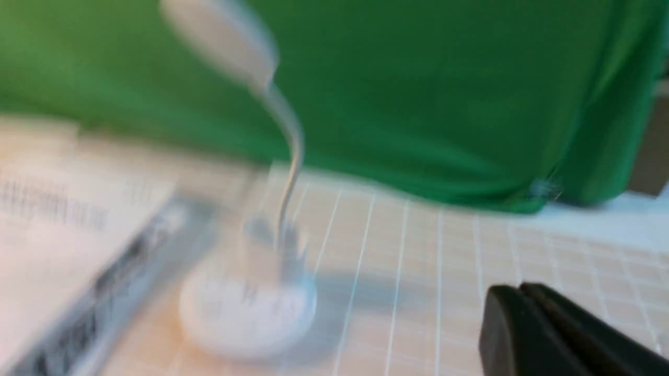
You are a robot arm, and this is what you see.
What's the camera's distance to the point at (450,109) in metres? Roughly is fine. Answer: ~0.61 m
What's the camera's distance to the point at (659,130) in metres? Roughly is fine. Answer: ~0.65 m
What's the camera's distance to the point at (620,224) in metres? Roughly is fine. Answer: ~0.66 m
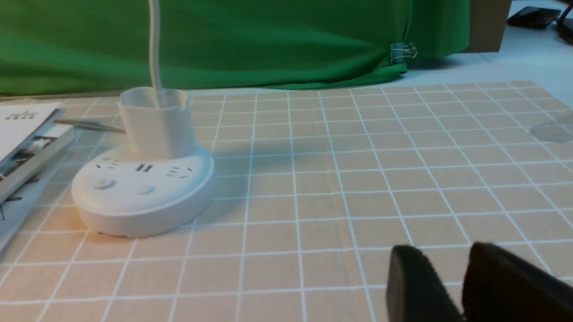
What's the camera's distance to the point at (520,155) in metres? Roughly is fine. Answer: ~0.45 m
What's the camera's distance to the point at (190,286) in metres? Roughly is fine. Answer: ~0.31 m
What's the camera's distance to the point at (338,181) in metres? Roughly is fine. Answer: ~0.42 m
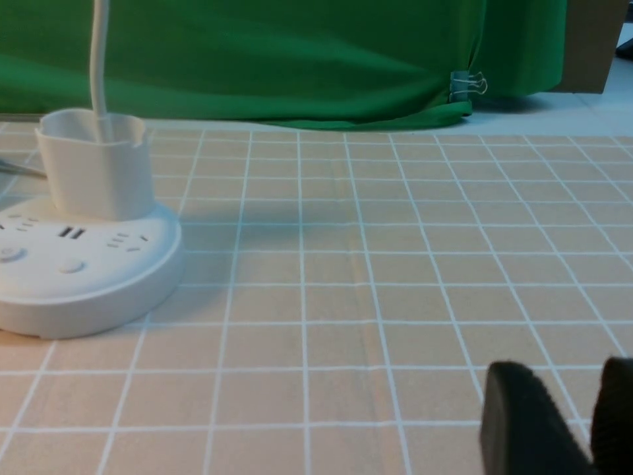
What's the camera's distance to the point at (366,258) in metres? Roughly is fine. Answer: ~0.43 m
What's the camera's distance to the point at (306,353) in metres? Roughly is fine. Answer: ~0.35 m
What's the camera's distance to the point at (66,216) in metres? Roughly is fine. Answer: ~0.40 m
